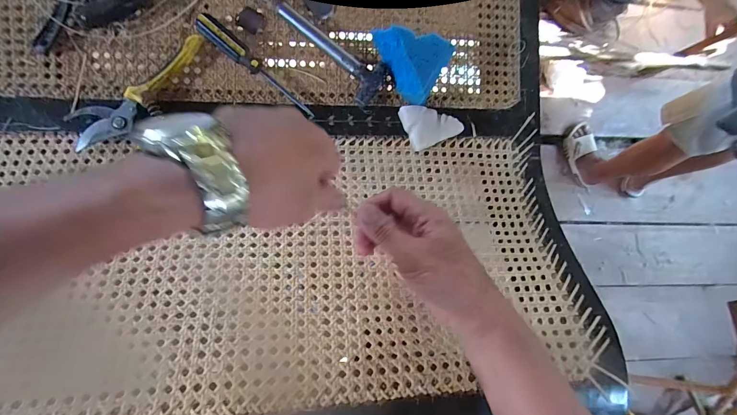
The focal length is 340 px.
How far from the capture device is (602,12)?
3.965ft

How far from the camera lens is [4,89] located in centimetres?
38.7

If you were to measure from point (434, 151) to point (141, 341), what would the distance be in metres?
0.386

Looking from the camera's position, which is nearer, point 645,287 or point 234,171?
point 234,171

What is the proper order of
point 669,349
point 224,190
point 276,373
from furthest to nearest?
point 669,349, point 276,373, point 224,190

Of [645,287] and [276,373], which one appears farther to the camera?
[645,287]

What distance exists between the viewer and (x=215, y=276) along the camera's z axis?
348 millimetres

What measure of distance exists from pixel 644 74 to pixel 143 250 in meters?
1.801

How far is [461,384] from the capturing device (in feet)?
1.071

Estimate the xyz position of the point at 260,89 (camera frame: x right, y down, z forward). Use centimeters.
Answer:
(-13.6, -14.9, 42.8)

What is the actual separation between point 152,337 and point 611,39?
1.724 metres

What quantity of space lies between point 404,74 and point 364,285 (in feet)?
0.852

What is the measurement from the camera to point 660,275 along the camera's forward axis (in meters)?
1.321

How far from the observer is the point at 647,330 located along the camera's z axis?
1302mm

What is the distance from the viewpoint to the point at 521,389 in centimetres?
25.2

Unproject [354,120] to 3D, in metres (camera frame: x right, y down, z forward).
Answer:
(-0.018, -0.115, 0.448)

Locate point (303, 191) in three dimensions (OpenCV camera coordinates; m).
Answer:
(-0.042, -0.010, 0.220)

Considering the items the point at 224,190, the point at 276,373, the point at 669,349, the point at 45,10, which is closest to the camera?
the point at 224,190

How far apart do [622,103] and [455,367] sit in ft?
4.933

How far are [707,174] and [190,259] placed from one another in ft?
6.076

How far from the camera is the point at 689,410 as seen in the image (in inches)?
50.65

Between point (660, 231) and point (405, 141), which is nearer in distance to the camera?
point (405, 141)

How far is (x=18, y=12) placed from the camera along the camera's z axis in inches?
15.28
